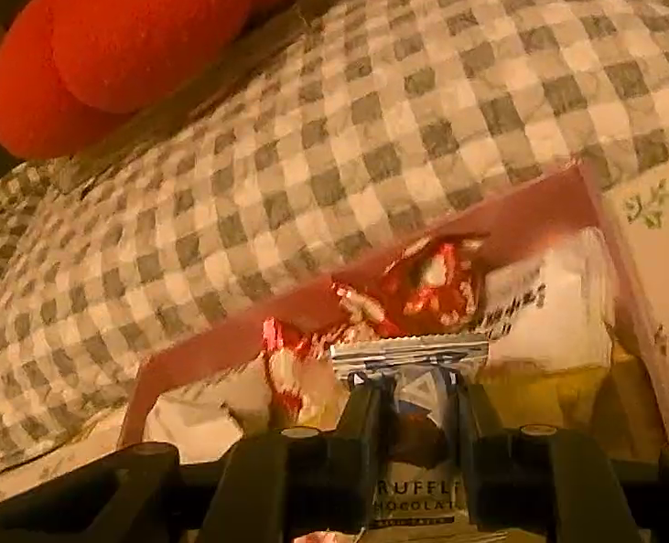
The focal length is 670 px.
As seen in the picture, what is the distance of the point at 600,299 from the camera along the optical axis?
220 mm

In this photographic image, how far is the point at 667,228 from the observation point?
26.0 cm

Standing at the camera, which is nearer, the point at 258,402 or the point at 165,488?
the point at 165,488

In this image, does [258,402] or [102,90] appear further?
[102,90]

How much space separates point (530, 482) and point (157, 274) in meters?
0.316

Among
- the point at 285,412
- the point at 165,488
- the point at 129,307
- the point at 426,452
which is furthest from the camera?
the point at 129,307

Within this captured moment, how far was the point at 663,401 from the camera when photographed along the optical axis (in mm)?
167

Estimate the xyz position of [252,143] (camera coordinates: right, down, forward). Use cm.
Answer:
(-4.7, -7.1, 37.5)

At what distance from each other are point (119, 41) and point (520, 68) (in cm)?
24.5

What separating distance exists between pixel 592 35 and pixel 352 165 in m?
0.132

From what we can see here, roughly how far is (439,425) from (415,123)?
217 mm

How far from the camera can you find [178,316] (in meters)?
0.377

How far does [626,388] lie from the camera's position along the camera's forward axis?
187 millimetres

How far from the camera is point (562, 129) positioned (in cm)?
28.8

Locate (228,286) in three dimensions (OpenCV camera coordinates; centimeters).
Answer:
(-5.7, 0.8, 36.1)

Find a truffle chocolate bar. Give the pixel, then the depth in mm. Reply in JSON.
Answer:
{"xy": [413, 473], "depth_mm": 124}

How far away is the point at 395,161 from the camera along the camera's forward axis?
320mm

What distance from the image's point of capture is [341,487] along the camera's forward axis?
9.3cm
